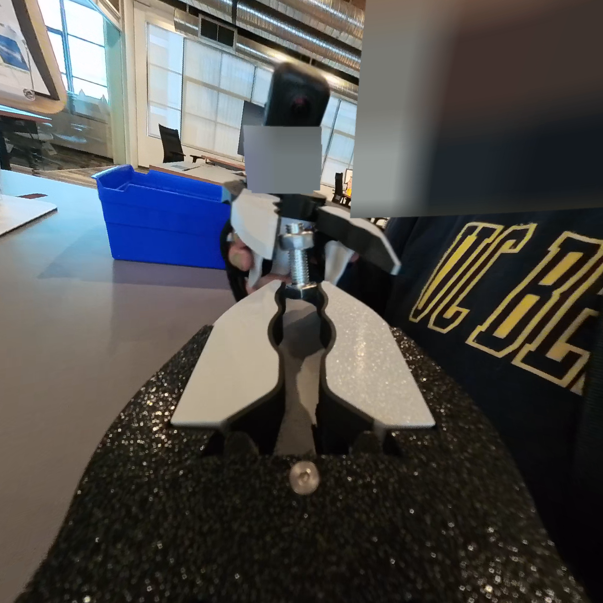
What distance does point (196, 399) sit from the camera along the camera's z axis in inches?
2.69

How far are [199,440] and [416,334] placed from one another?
196mm

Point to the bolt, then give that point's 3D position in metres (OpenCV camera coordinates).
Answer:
[298, 271], at (-0.001, -0.015, 0.128)

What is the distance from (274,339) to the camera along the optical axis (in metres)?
0.092

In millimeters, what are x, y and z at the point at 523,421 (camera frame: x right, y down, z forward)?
(118, 64, 135)

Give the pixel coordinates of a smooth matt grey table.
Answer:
(81, 326)

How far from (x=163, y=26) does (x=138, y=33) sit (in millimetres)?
462

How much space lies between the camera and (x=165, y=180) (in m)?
0.478

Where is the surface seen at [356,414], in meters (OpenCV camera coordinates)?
(0.014, 0.029, 0.066)

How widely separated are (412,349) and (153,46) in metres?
7.041

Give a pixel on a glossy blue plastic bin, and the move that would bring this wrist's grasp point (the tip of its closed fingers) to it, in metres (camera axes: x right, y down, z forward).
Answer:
(163, 225), offset (-0.186, -0.094, 0.197)

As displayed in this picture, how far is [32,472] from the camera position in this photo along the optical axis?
0.421 ft

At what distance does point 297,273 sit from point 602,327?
0.149 metres

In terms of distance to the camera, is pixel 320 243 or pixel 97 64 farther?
pixel 97 64

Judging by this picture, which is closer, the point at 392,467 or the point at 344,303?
the point at 392,467

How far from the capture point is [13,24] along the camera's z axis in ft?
1.184

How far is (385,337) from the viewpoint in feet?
0.296

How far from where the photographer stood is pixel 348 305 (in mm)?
107

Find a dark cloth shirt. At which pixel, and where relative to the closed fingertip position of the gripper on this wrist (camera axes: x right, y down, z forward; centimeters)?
(489,326), offset (12.1, 2.5, 2.0)

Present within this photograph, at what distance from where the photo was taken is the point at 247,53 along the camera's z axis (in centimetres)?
471.7

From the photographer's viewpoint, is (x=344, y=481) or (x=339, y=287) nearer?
(x=344, y=481)
